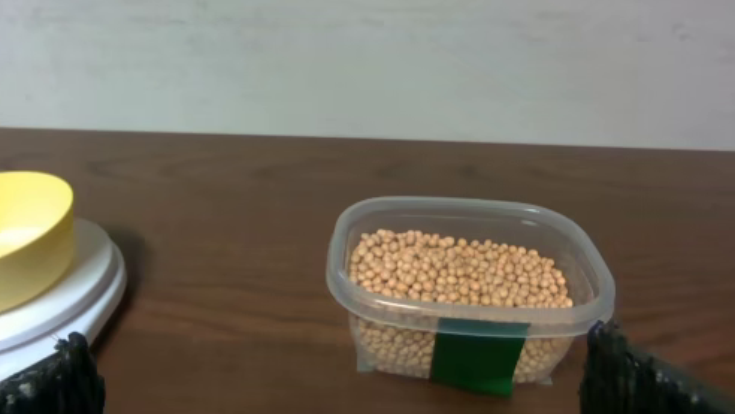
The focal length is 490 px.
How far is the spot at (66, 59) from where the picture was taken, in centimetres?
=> About 56.9 cm
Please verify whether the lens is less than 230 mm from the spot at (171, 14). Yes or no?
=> No
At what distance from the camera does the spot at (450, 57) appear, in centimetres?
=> About 55.7 cm
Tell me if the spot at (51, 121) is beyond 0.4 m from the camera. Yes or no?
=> Yes
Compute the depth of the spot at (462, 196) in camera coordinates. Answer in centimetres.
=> About 49.5 cm
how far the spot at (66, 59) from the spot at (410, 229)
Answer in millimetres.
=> About 500 mm
